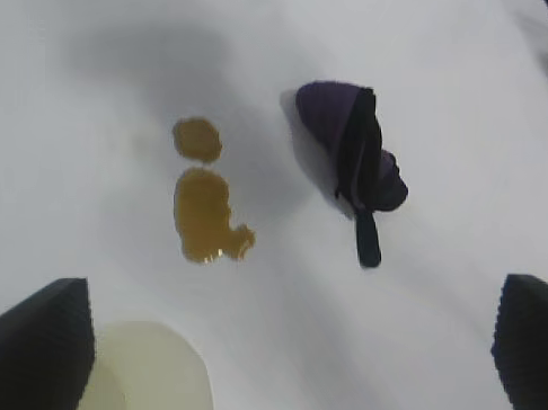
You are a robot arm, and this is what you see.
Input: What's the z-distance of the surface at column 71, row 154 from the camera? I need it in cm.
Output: About 28.5 cm from the camera.
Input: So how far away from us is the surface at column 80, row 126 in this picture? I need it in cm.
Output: Estimated at 29.2 cm.
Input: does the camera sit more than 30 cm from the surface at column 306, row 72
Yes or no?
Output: yes
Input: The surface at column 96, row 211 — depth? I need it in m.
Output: 0.284 m, roughly.
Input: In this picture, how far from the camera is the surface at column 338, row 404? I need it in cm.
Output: Estimated at 33.3 cm.
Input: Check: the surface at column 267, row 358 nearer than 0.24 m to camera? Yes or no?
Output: no
